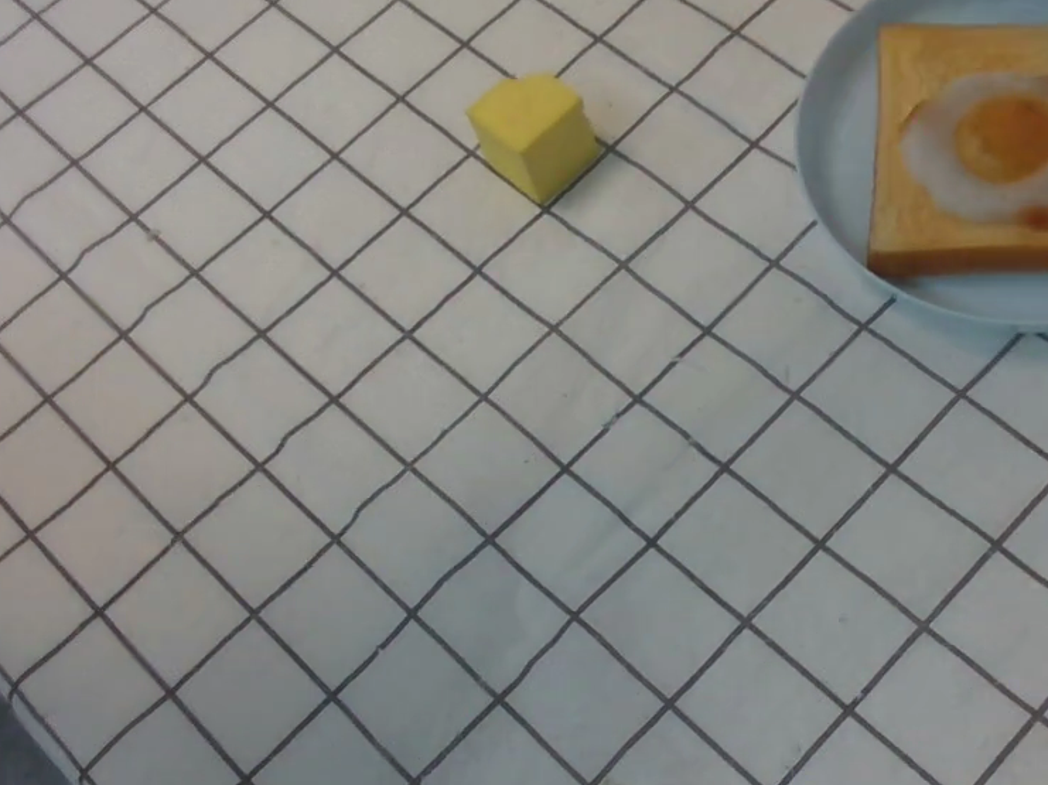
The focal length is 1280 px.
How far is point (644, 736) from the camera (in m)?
0.456
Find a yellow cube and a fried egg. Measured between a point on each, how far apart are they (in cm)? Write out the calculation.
Yellow cube: pixel (528, 120), depth: about 53.8 cm
Fried egg: pixel (1019, 156), depth: about 50.2 cm
Offset in the image plane: about 19.8 cm
Depth offset = 53.8 - 50.2 = 3.6 cm
Straight-line distance = sqrt(offset in the image plane^2 + depth offset^2) = sqrt(19.8^2 + 3.6^2) = 20.1 cm
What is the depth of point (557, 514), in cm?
50.0
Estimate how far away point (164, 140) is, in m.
0.624
